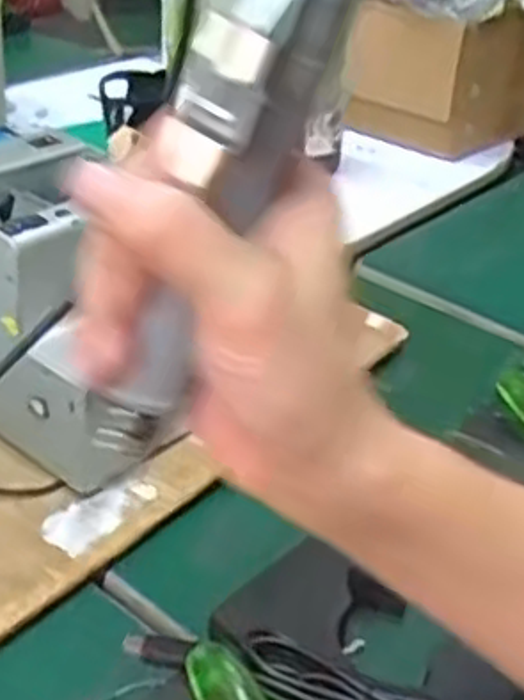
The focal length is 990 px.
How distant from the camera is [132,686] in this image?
0.487 meters

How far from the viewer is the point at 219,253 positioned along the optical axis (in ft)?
0.893

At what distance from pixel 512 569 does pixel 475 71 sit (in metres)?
0.857

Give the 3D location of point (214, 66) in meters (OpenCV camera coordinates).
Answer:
(-0.013, -0.077, 0.263)

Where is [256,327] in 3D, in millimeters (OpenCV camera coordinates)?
(-2, -6, 272)

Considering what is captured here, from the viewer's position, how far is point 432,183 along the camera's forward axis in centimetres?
107.9

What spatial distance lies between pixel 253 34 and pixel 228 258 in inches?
2.39

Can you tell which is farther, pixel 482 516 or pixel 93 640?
pixel 93 640

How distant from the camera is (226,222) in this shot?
0.927 feet

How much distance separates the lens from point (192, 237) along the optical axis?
0.879ft

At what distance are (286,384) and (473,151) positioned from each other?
3.043ft

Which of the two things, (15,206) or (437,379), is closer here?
(15,206)

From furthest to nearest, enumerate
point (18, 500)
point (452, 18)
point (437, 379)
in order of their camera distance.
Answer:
point (452, 18) > point (437, 379) > point (18, 500)

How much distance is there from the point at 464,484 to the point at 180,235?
133 millimetres

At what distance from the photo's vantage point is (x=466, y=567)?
1.101ft

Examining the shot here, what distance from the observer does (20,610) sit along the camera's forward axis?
502 mm

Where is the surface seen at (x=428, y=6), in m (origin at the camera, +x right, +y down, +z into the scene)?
(0.178, -0.366, 1.040)

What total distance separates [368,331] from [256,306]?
49.6 cm

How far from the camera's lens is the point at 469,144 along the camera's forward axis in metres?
1.138

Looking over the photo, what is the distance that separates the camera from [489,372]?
2.491ft

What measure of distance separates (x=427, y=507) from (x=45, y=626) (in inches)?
10.20

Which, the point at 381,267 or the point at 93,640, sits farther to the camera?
the point at 381,267

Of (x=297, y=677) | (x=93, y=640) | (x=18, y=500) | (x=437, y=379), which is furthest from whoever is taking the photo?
(x=437, y=379)
